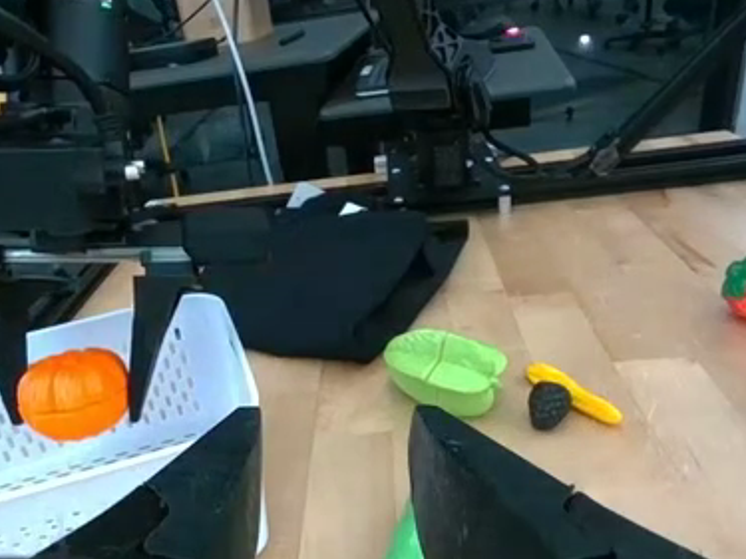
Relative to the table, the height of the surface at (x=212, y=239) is 0.143 meters.
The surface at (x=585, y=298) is 0.000 meters above the table.
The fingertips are 0.175 meters off the table.
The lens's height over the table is 0.245 meters.
